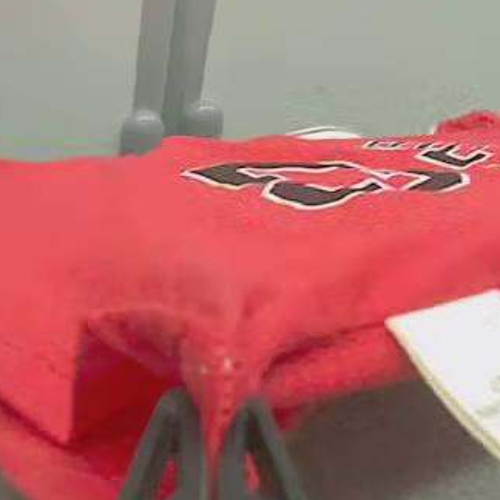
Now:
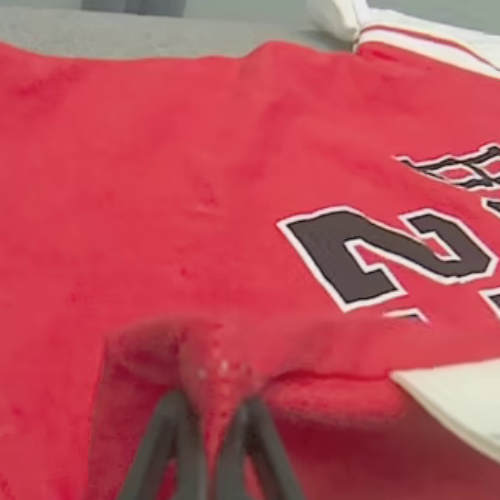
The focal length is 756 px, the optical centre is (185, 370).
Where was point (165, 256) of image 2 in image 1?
hidden
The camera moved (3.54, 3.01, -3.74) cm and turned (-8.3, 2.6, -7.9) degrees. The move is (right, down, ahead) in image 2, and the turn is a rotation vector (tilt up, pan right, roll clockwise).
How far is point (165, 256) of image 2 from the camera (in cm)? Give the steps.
Same point in image 1: hidden, so can't triangulate
Depth by eye ~ 23.3 cm
